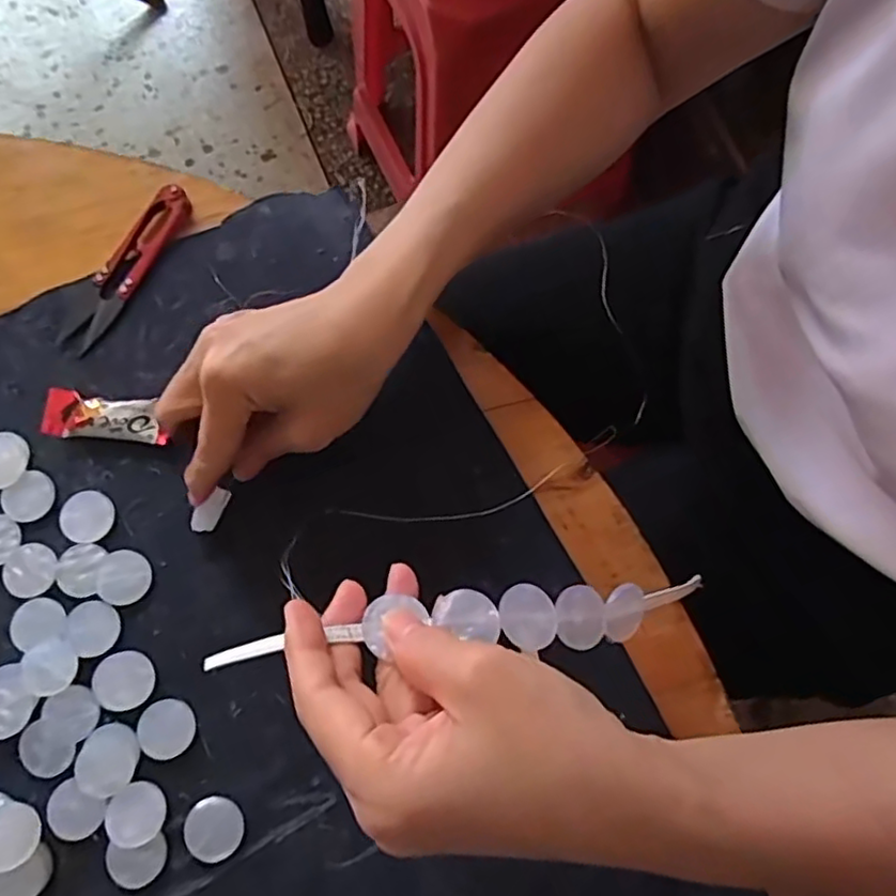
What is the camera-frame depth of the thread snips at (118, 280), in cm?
36.6
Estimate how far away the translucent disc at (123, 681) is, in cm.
31.1
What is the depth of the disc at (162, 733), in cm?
30.7
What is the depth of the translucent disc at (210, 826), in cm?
29.9
